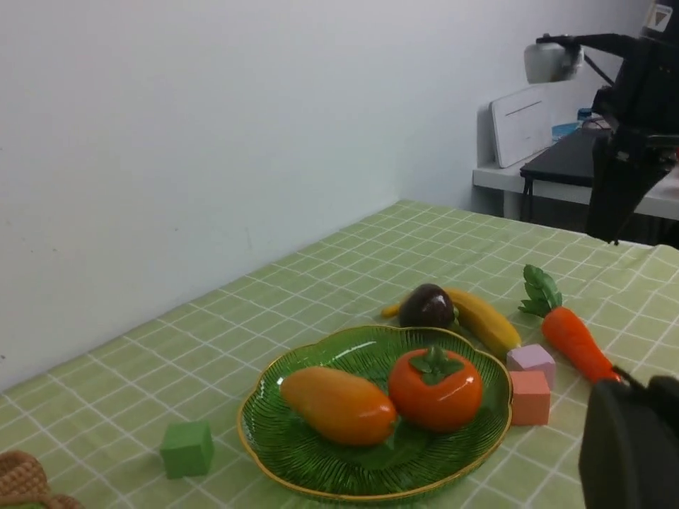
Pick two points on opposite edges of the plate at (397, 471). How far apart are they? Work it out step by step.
Actual size ≈ 23.6 cm
Edge pixels: (238, 413), (511, 413)
Size in the image = 511 − 238 = 273 px
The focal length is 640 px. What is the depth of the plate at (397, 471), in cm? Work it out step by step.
Depth = focal length × actual size / size in the image = 640 × 23.6 / 273 = 55.3 cm
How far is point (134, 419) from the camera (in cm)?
61.1
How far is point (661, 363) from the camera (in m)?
0.629
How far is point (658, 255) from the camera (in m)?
0.847
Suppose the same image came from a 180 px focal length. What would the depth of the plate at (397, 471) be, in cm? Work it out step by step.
Depth = focal length × actual size / size in the image = 180 × 23.6 / 273 = 15.6 cm
